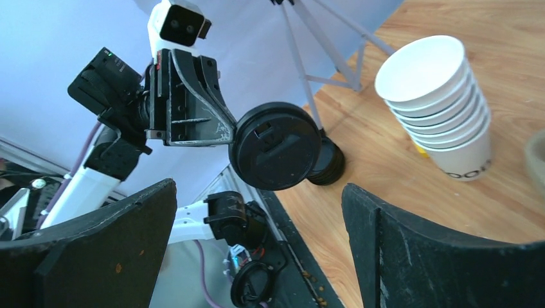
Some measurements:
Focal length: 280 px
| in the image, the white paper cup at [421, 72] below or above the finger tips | above |
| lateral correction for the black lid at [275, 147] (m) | right by 0.011 |
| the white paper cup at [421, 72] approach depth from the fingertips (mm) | 167 |
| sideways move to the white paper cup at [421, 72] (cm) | right by 16.4 |
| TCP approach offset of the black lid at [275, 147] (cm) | 7.9 |
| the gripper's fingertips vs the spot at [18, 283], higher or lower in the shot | higher |
